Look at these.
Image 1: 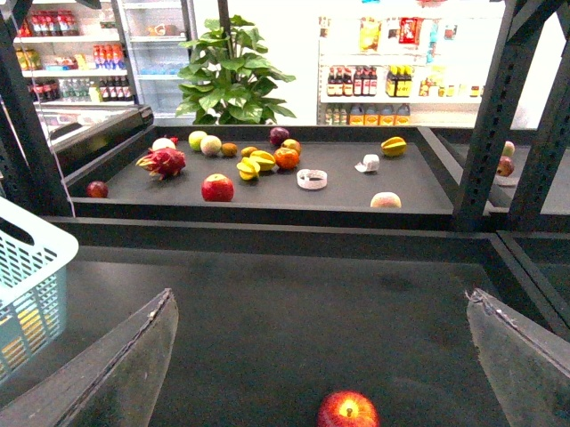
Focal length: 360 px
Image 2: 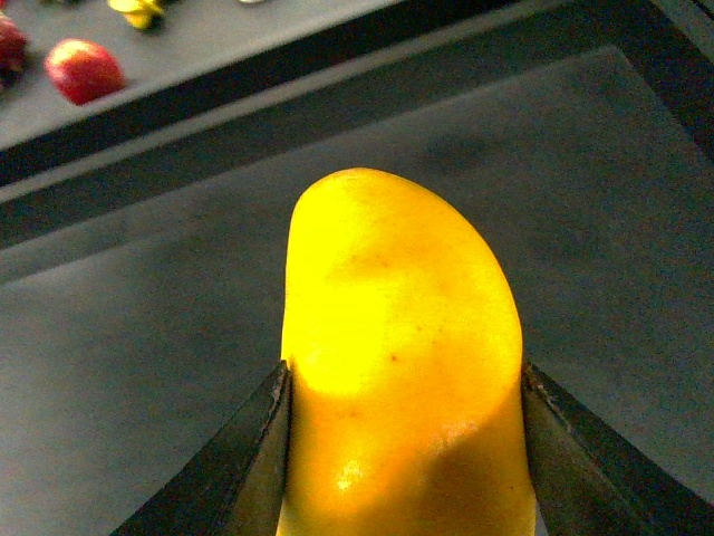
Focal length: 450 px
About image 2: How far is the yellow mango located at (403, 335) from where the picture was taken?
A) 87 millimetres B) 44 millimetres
A) 87 millimetres
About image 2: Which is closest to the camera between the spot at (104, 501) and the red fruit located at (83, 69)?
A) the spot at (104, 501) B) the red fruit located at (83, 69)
A) the spot at (104, 501)
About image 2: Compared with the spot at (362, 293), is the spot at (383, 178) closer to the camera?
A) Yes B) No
B) No
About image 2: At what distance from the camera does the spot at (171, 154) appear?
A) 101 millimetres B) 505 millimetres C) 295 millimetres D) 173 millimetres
B) 505 millimetres
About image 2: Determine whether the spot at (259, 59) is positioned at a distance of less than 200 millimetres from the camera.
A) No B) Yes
A) No
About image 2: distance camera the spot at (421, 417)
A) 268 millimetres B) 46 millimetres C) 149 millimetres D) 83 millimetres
D) 83 millimetres
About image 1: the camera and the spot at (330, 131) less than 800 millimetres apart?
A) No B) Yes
A) No
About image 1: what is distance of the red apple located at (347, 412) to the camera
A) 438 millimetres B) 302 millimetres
A) 438 millimetres
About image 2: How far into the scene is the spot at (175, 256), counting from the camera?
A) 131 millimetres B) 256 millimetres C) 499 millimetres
C) 499 millimetres
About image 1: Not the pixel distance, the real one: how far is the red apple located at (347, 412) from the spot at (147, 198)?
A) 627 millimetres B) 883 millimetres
B) 883 millimetres
